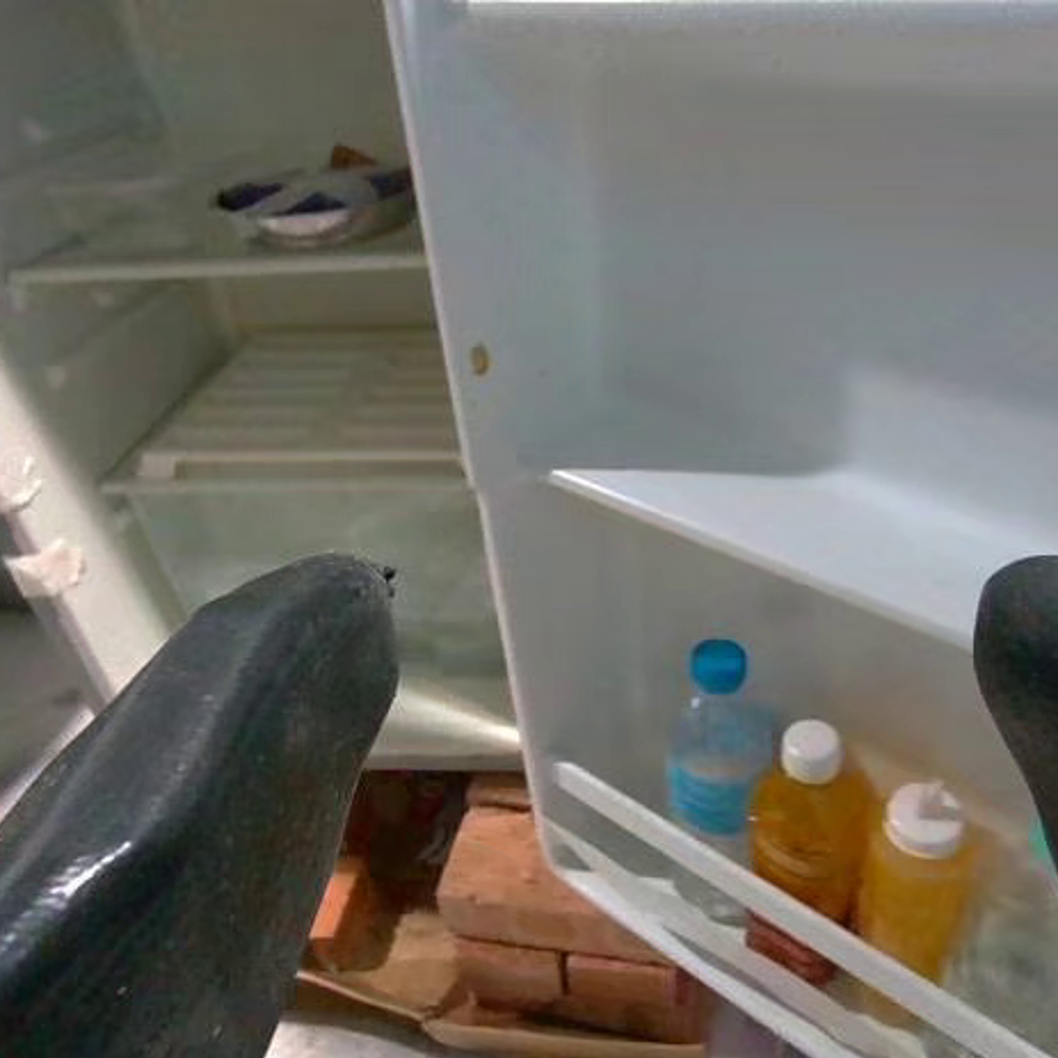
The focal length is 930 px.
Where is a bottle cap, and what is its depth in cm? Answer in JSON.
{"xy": [812, 752], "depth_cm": 48.8}
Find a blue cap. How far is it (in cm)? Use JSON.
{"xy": [720, 661], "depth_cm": 51.3}
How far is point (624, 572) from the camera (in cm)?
51.8
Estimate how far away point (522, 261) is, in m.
0.421
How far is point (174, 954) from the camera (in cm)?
5.9
